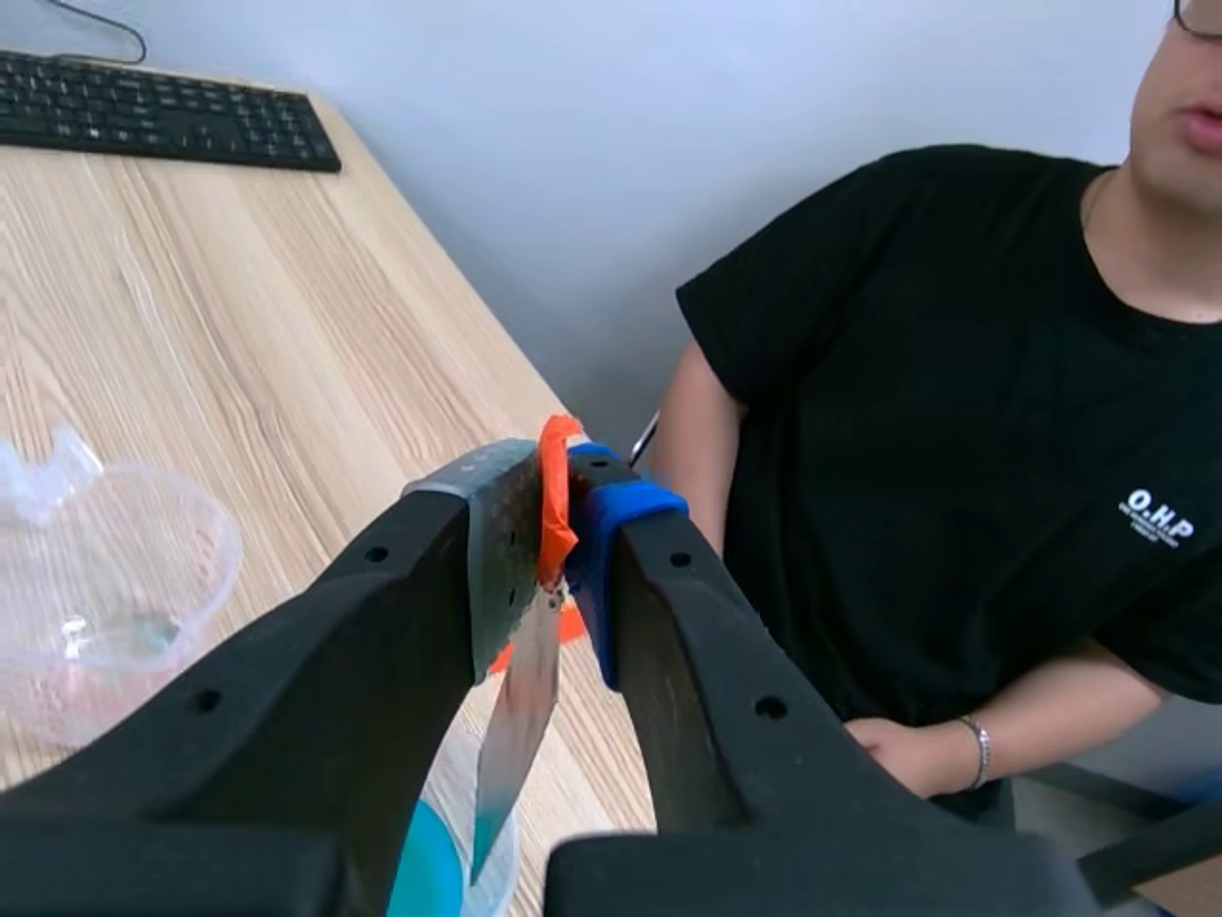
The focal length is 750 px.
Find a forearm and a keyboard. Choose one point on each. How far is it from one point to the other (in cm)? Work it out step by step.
Forearm: at (697, 425), depth ≈ 71.2 cm
Keyboard: at (58, 104), depth ≈ 57.7 cm
Offset in the image plane ≈ 57.0 cm
Depth offset = 71.2 − 57.7 = 13.5 cm
Distance = √(offset in the image plane² + depth offset²) = √(57.0² + 13.5²) = 58.6 cm
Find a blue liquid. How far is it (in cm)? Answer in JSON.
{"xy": [426, 889], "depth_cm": 29.9}
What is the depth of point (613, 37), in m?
0.735
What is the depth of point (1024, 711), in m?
0.657
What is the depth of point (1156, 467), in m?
0.554
